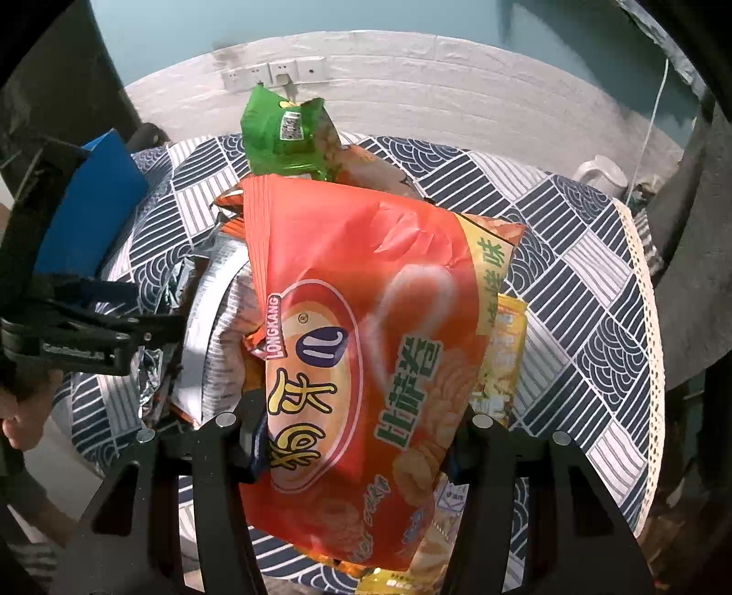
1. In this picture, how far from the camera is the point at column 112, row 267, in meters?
I'd say 0.238m.
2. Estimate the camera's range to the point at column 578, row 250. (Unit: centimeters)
22.1cm.
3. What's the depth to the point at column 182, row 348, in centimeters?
15.5cm.
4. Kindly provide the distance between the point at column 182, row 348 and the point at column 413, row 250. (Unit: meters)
About 0.157m, straight-line.
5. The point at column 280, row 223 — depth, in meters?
Looks like 0.074m.
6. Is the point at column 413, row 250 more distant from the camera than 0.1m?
No.
